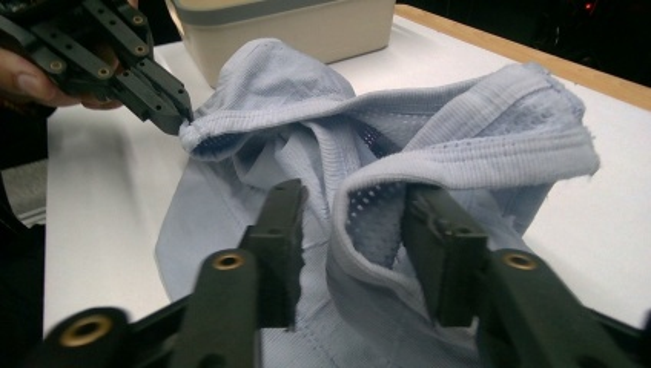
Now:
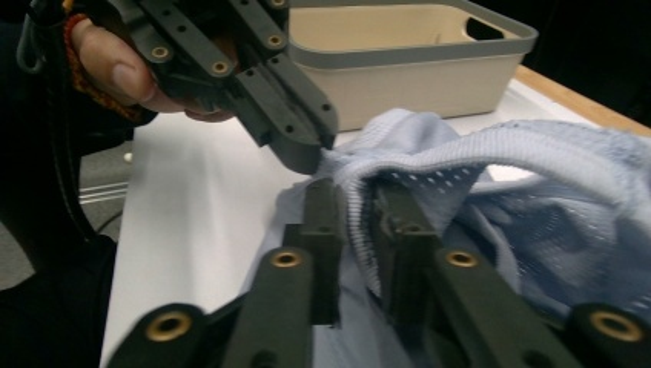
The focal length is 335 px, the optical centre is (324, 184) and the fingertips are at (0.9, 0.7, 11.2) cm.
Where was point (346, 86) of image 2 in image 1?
[237, 40]
